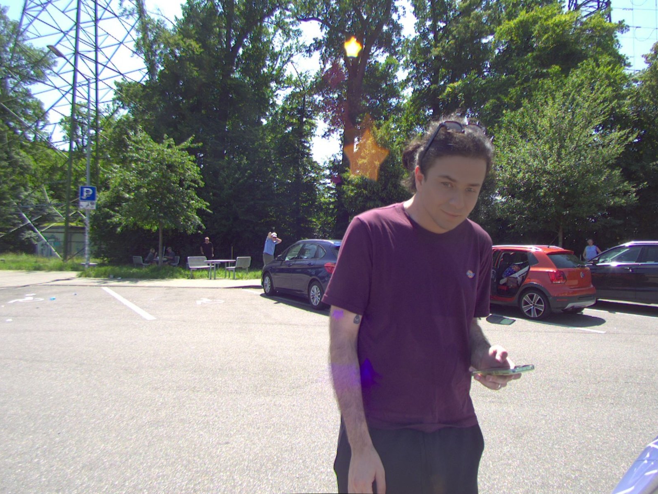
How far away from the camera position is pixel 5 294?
11459 millimetres

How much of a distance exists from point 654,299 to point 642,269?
26.3 inches

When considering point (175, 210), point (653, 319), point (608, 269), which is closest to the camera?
point (653, 319)

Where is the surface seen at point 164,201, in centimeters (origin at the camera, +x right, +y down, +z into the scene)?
(-716, -192, 1787)

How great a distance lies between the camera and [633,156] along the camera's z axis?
20860 millimetres

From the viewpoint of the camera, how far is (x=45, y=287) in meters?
13.5

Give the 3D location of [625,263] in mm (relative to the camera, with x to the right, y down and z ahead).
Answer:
(6880, 364, 9376)

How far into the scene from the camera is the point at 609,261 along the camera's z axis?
9627mm

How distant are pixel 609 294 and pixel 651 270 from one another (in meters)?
1.02

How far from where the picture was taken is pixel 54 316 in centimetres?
816

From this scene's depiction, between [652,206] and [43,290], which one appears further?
[652,206]

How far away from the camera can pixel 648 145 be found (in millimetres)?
20600

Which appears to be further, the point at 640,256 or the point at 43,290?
the point at 43,290

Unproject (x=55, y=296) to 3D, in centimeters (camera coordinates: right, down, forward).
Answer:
(-746, 128, 1127)

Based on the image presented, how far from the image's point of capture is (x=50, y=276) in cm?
1700

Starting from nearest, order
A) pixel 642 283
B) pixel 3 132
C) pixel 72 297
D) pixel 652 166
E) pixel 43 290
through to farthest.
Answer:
pixel 642 283
pixel 72 297
pixel 43 290
pixel 652 166
pixel 3 132

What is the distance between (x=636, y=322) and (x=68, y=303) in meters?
12.4

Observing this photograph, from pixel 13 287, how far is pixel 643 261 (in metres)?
17.9

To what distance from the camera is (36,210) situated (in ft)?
130

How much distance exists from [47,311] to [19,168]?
47860 millimetres

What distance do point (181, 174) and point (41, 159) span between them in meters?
46.5

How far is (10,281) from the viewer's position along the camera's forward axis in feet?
48.4

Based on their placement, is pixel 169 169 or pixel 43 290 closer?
pixel 43 290
